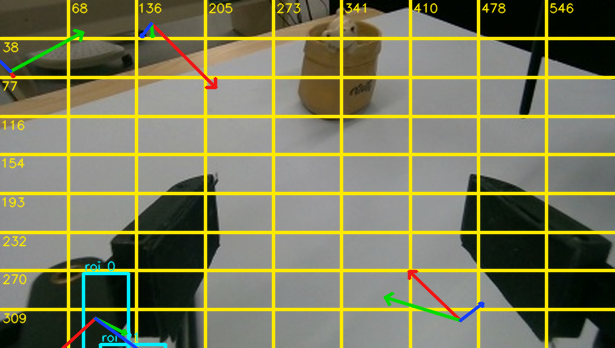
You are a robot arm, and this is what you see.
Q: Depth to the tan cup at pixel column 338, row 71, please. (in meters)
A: 0.299
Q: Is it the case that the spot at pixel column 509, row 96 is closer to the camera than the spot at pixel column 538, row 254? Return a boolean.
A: False
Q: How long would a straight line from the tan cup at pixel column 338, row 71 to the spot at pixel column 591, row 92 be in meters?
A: 0.330
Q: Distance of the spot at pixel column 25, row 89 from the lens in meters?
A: 1.227
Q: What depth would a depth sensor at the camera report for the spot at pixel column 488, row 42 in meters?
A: 0.488
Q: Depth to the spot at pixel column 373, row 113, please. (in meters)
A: 0.348
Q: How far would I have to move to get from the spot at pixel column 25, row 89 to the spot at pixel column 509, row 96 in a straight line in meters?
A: 1.616
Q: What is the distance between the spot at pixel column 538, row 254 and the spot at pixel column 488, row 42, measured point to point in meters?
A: 0.528
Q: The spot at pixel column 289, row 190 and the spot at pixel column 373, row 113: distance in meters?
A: 0.145
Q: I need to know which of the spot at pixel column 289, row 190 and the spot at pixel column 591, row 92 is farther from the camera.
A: spot at pixel column 591, row 92
